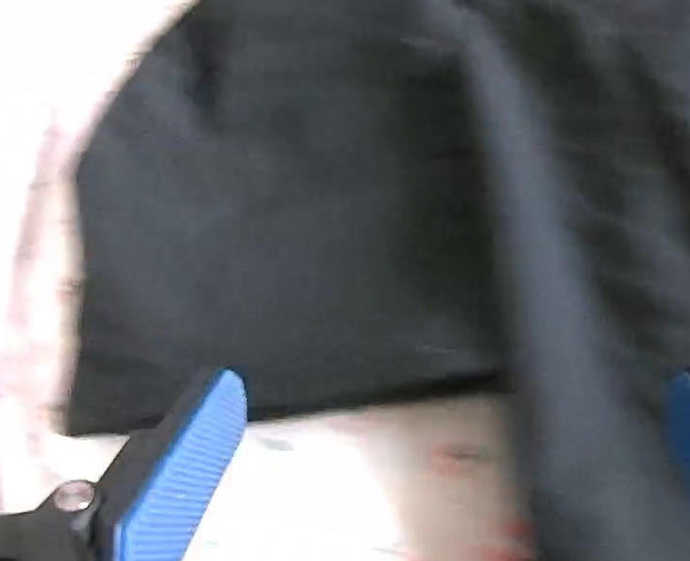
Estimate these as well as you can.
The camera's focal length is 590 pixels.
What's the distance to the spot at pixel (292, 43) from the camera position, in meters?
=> 0.239 m
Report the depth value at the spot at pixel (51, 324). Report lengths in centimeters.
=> 21.4 cm
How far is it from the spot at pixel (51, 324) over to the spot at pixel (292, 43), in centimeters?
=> 15.4 cm
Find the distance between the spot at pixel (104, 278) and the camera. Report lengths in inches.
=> 8.3 in
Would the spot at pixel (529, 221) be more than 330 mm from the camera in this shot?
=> Nope
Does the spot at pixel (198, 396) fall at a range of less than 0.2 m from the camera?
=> Yep
